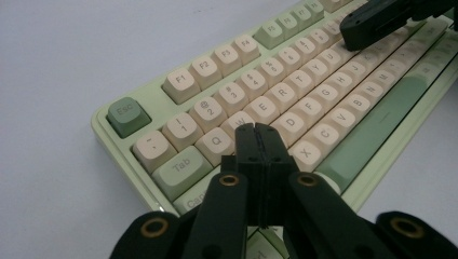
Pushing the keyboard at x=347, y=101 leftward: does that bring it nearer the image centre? yes
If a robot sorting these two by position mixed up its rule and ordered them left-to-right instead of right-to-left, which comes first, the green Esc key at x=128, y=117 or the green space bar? the green Esc key
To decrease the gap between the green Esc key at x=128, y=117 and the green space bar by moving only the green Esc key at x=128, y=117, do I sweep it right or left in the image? right
